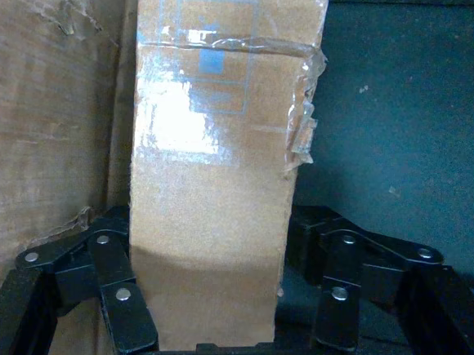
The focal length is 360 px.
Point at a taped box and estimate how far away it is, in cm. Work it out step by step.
Position in the image: (213, 188)
Edges: (131, 161), (296, 168)
Size in the image = √((296 - 131)² + (168 - 161)²) = 165 px
True size ≈ 5.4 cm
Distance = focal length · true size / size in the image = 360 · 5.4 / 165 = 11.8 cm
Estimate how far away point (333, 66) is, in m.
0.235
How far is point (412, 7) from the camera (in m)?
0.221
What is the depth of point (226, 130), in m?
0.115
